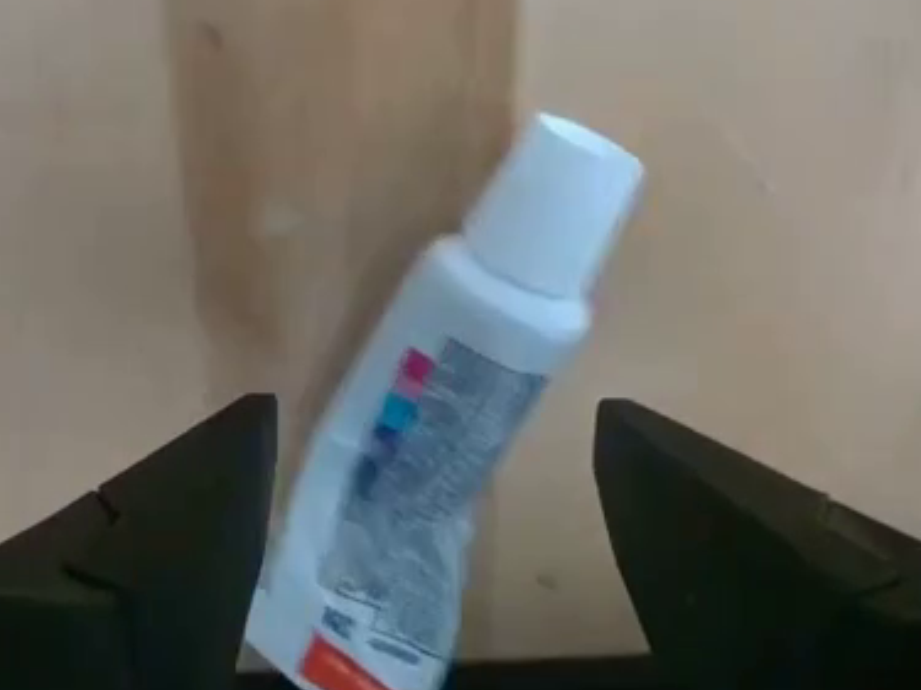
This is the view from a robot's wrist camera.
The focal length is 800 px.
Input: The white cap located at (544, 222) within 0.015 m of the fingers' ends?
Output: No.
